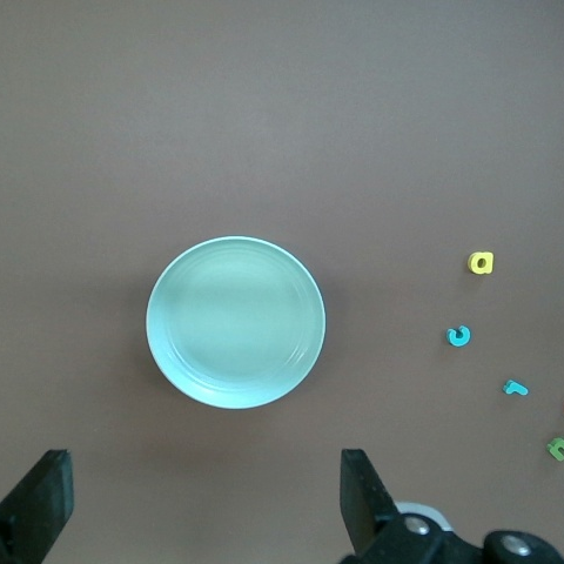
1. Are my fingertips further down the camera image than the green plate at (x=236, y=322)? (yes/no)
Yes
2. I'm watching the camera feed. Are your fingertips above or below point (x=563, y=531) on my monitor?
Above
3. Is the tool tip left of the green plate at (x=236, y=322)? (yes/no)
Yes
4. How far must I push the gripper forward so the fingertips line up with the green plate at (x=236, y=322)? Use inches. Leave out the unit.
14
